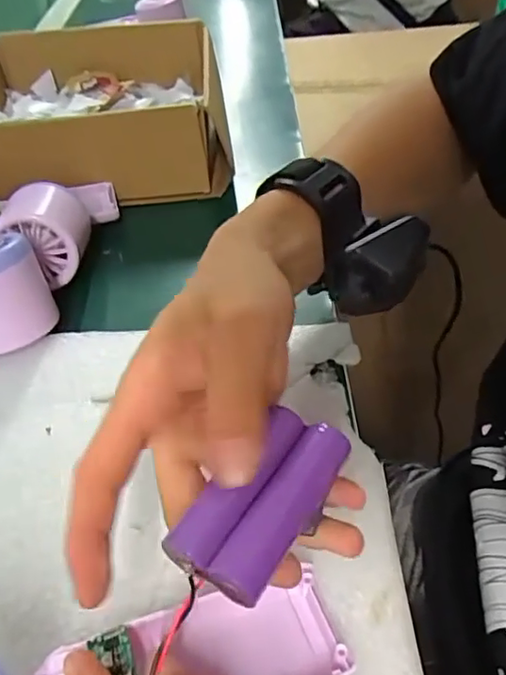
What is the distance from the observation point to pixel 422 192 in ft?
1.106

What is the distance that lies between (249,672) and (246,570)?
5.7 cm

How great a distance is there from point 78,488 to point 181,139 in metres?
0.304

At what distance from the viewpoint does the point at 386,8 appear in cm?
113.6

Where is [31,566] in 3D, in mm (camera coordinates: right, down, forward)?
(-94, 97, 241)

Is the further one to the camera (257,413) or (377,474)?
(377,474)

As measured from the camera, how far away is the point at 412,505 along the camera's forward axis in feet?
1.432

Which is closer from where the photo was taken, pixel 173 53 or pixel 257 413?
pixel 257 413

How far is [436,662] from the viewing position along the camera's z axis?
341 millimetres

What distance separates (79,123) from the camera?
404mm

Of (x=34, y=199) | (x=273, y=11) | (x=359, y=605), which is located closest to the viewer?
(x=359, y=605)

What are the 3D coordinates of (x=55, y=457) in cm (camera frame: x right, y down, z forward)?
(-9.7, 5.9, 28.0)

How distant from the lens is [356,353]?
12.95 inches

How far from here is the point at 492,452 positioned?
1.128ft

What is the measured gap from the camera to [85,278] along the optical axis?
0.398m

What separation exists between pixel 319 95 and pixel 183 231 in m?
0.433

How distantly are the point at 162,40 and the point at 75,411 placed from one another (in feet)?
1.405

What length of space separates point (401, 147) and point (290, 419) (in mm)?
190

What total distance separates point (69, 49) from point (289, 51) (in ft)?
1.356

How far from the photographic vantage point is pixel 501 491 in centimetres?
32.7

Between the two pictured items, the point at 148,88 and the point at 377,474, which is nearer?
the point at 377,474

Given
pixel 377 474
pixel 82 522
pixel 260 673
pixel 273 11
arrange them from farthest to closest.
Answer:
pixel 273 11, pixel 377 474, pixel 260 673, pixel 82 522

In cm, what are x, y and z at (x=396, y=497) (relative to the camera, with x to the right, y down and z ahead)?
(11.2, 12.5, 45.0)
